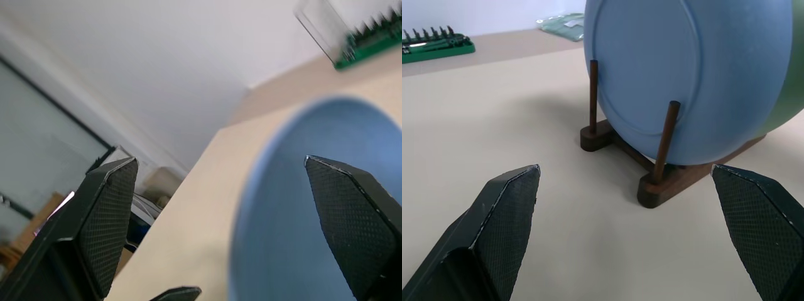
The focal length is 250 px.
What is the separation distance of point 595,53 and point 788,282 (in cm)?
21.4

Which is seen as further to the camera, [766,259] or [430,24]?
[430,24]

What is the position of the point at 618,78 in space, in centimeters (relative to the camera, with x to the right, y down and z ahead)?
(1.3, -6.3, 21.3)

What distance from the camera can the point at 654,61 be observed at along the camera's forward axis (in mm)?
173

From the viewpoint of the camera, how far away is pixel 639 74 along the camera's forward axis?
191 mm

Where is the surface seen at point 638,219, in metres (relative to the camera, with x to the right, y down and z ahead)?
(0.029, 0.057, 0.206)

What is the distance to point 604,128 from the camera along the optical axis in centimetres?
27.7

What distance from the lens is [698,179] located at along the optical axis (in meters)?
0.244

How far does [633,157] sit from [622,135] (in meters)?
0.028

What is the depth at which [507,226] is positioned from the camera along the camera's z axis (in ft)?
0.231

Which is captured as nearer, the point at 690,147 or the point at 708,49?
the point at 708,49

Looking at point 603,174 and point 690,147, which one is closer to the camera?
point 690,147

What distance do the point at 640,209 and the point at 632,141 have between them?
63 millimetres

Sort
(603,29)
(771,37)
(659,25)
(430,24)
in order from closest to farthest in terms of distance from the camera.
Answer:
(771,37) < (659,25) < (603,29) < (430,24)

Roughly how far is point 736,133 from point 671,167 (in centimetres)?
7.6

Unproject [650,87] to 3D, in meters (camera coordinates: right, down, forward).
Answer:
(0.035, -0.048, 0.185)

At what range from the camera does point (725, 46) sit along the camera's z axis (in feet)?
0.434

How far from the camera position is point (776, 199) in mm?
68

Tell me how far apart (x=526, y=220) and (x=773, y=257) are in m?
0.075

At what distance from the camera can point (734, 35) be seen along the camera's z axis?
0.422ft

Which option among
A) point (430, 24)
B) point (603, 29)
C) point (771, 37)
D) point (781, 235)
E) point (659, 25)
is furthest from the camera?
point (430, 24)

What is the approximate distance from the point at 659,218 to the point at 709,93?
0.110 meters

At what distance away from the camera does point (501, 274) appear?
0.214 feet
